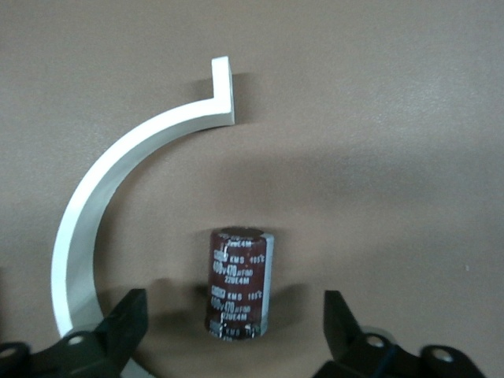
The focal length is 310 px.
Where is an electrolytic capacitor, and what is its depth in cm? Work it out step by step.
Position in the image: (241, 283)
Opposite edges: (236, 339), (242, 228)
Span in the image = √((242 - 236)² + (339 - 228)²) = 111 px
Real span ≈ 5.1 cm
Depth = focal length · real span / span in the image = 310 · 5.1 / 111 = 14.2 cm
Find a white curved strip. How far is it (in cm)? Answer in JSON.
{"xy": [101, 197], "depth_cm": 14.3}
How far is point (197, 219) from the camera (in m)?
0.159
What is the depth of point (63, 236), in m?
0.132
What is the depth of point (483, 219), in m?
0.165
